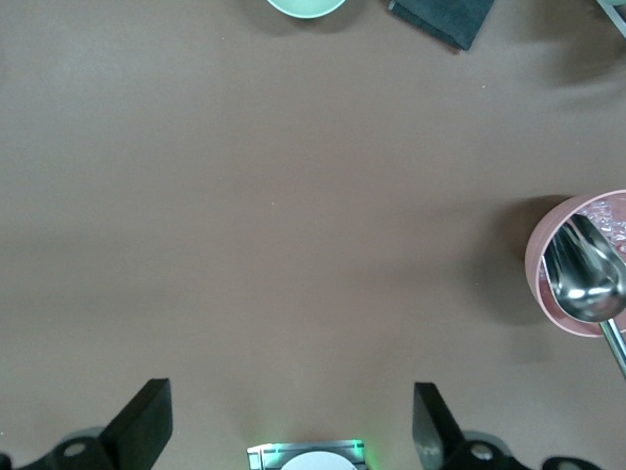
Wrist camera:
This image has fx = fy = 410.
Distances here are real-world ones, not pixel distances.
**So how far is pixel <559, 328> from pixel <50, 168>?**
0.765 m

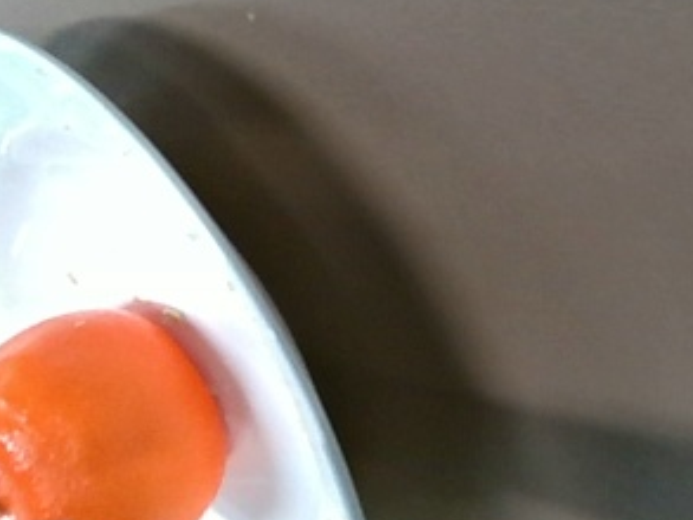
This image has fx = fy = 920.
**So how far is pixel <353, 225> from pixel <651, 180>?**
0.071 m

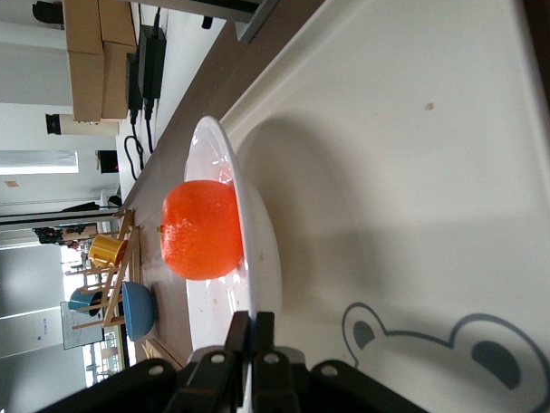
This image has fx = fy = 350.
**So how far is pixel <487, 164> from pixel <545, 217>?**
0.025 m

